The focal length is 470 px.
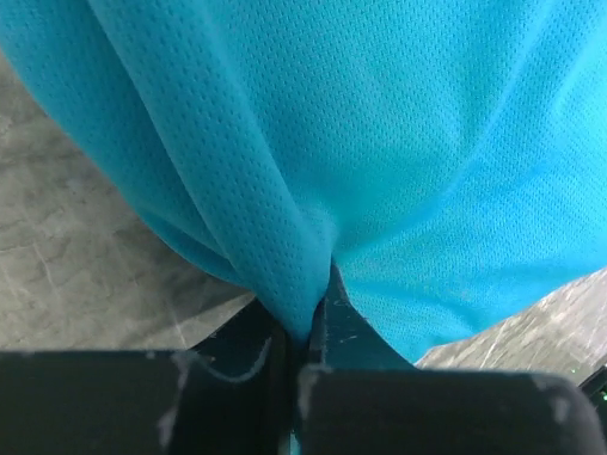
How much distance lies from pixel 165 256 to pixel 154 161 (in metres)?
0.04

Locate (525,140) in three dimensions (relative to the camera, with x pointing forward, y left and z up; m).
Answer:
(0.147, -0.072, 0.028)

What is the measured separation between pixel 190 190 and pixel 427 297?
10.7 cm

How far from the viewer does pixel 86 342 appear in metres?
0.13

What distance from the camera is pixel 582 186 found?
0.17 metres

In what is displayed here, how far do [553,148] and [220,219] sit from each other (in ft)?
0.39

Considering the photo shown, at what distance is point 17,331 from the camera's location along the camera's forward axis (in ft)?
0.38

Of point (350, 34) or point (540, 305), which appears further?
point (540, 305)

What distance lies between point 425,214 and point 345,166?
1.49 inches

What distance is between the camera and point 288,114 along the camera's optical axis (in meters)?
0.11

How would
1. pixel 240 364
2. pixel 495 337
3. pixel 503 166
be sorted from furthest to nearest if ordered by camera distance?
pixel 495 337, pixel 503 166, pixel 240 364

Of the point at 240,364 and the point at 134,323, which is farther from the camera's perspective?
the point at 134,323

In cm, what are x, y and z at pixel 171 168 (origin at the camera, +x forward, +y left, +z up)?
(10.2, 2.8, 1.3)

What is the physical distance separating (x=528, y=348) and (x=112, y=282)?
297 mm

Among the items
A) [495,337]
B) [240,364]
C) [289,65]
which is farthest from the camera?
[495,337]

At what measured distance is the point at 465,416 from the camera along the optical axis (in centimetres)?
3.1

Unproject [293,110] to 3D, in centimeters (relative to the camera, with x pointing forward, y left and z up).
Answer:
(11.3, 0.2, 2.8)

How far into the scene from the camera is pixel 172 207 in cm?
10.7

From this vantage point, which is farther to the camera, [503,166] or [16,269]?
[503,166]

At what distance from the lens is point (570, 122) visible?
15.2 cm

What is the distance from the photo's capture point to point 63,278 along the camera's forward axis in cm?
11.6

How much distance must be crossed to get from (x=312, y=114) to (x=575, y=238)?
12.7cm

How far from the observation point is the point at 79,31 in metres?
0.09
